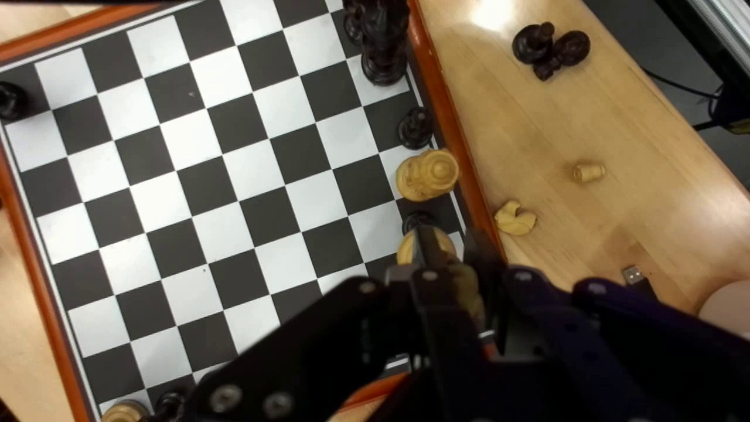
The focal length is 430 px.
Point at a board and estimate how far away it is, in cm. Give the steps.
Position in the image: (258, 170)
Edges: (25, 249), (439, 108)
Size in pixels = √((439 - 25)² + (249 - 108)²) = 437 px
Real size ≈ 35.2 cm
Distance from the camera = focal length · real size / size in pixels = 430 · 35.2 / 437 = 34.6 cm
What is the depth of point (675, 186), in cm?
36.2
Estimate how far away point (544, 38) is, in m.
0.330
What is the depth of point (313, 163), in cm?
34.3
